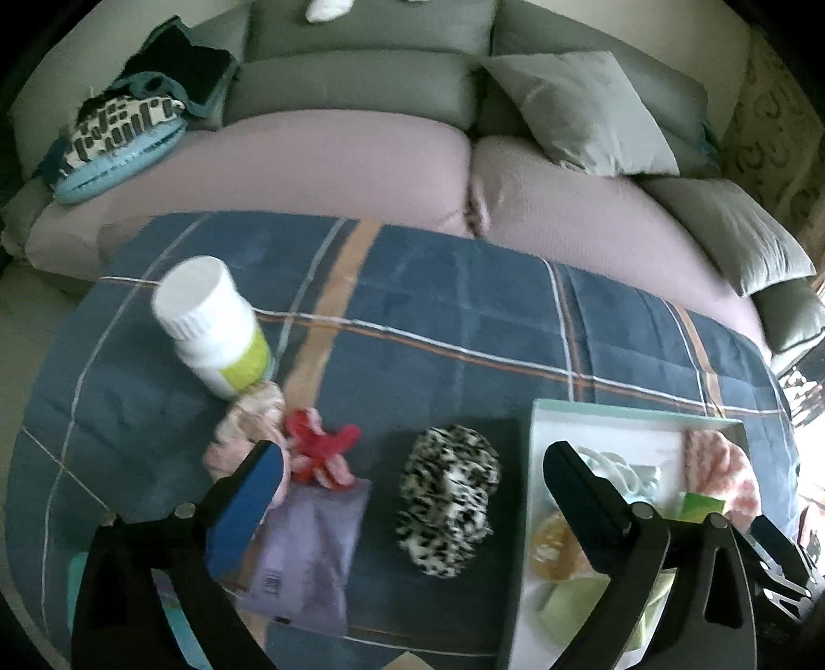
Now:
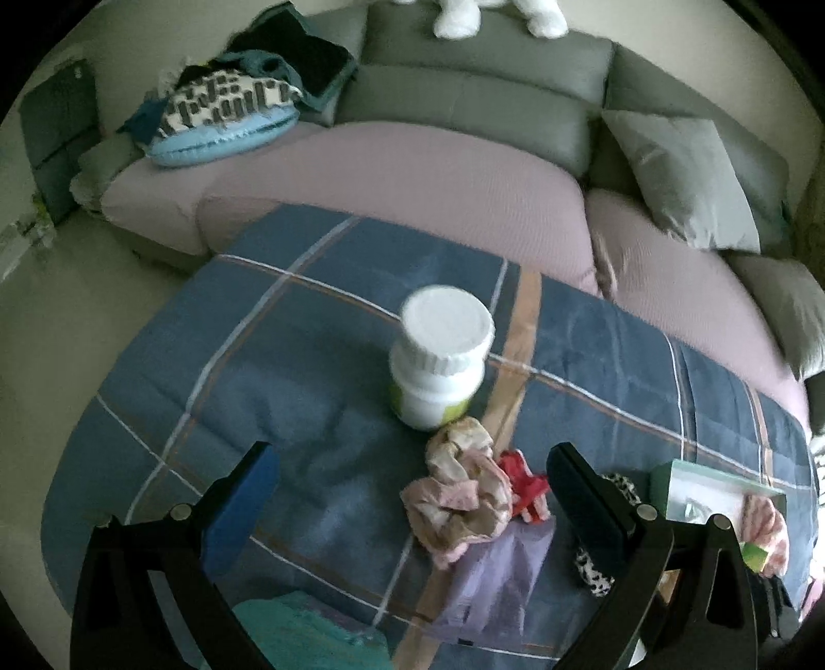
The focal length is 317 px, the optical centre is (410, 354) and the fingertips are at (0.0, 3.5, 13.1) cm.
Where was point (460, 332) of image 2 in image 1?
[192, 295]
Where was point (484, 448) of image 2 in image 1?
[265, 408]
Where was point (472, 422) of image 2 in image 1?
[266, 385]
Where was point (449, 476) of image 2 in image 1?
[225, 439]
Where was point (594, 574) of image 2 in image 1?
[422, 552]
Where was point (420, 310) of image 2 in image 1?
[166, 284]
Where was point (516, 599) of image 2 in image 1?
[330, 577]
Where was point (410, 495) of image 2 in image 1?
[206, 461]
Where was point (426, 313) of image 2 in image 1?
[168, 285]
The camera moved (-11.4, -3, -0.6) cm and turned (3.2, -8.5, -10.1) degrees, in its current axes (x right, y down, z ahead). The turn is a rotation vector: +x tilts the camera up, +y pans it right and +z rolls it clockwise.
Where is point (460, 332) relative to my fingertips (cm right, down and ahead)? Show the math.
Same point in image 1: (192, 295)
Lens distortion: too large to triangulate
Depth by eye: about 16.1 cm
Right of the camera = (x - centre x) * depth / focal length = (460 - 410) * 16.1 / 317 = 2.5 cm
Down from the camera = (y - centre y) * depth / focal length = (332 - 354) * 16.1 / 317 = -1.1 cm
Offset = (right, down, depth) - fingertips = (2.5, -1.1, 16.1) - (0.0, 3.5, 13.1) = (2.5, -4.6, 3.0) cm
If I closed now, would that point be between the fingertips? no
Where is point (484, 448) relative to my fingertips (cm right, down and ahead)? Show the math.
Same point in image 1: (265, 408)
Lens distortion: too large to triangulate
Depth by eye: about 19.4 cm
Right of the camera: about 4.7 cm
Down from the camera: about 6.0 cm
Offset = (right, down, depth) - fingertips = (4.7, 6.0, 19.4) - (0.0, 3.5, 13.1) = (4.7, 2.5, 6.3) cm
If I closed now, would that point be between the fingertips? no
